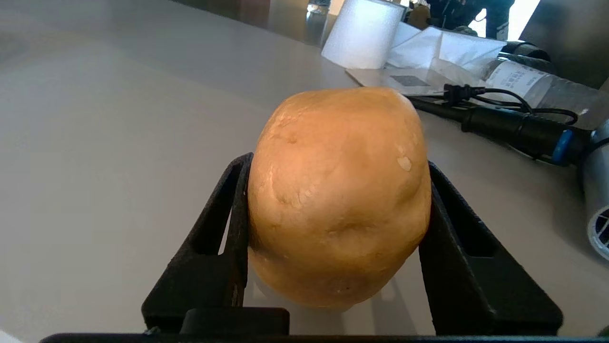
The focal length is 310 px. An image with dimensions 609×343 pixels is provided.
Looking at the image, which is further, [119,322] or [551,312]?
[119,322]

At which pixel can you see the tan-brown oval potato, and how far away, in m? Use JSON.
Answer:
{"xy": [338, 195], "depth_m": 0.082}

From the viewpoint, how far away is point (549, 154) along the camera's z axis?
1.071ft

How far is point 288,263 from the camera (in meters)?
0.097

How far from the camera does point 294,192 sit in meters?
0.086

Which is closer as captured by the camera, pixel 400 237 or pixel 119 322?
pixel 400 237

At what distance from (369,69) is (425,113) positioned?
0.406 feet

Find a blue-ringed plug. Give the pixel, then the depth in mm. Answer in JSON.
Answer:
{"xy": [518, 129], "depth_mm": 337}

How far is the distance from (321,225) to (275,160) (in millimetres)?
23

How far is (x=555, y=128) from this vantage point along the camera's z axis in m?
0.320

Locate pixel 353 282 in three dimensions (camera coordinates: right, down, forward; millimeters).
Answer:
(15, 35, 99)

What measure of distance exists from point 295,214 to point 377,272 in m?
0.033

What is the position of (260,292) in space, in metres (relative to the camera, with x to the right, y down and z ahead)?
(-0.023, 0.060, 0.155)

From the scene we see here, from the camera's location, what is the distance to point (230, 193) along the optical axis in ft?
0.348

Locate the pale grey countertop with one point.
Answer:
[119,143]

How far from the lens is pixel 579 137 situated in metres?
0.305

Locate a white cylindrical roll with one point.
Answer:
(362, 33)

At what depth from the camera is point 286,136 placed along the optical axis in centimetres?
9.1

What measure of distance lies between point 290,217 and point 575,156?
1.165 feet

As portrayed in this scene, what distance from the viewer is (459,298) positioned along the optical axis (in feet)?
0.262
